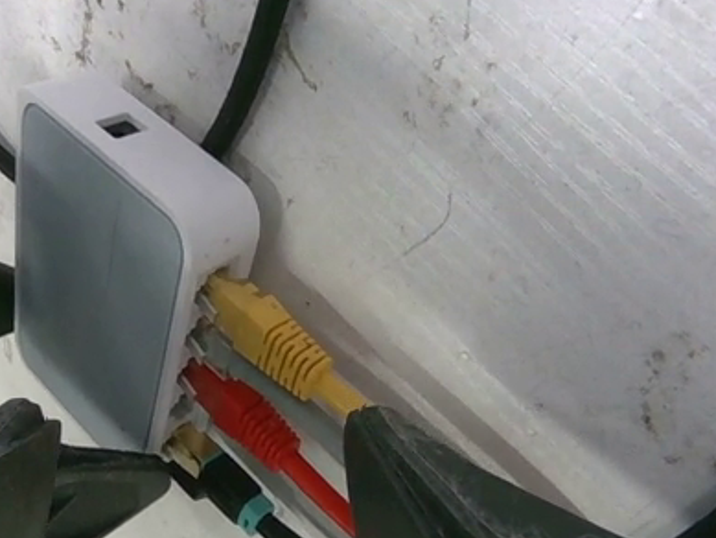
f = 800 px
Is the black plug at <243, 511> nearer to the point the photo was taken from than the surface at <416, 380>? nope
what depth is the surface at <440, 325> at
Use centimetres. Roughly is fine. around 17 centimetres
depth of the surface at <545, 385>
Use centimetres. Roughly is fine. around 16 centimetres
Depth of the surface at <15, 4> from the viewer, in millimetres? around 240 millimetres
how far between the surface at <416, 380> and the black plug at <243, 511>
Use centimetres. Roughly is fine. around 7 centimetres
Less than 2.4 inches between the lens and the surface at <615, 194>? nope
